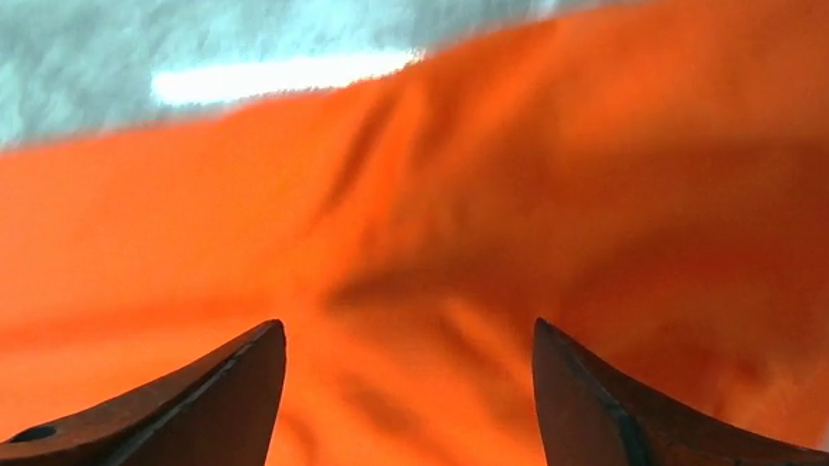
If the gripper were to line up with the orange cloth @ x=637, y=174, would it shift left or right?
right
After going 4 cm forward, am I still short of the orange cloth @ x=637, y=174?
No
